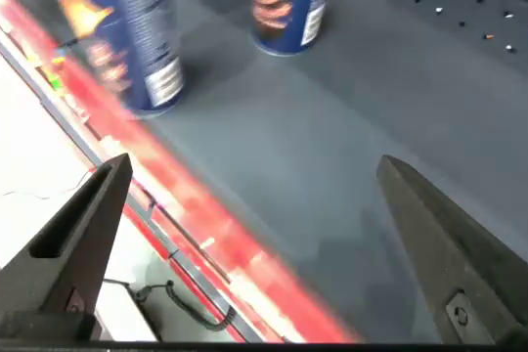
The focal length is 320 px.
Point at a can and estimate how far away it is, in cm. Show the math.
Location: (286, 19)
Endpoints: (255, 27), (319, 27)
Size in the image = 319 - 255 = 64 px
Real size ≈ 5.8 cm
Distance from the camera = focal length × real size / size in the image = 320 × 5.8 / 64 = 29.0 cm
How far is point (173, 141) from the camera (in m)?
0.265
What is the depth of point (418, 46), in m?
0.321
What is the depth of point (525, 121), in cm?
28.1
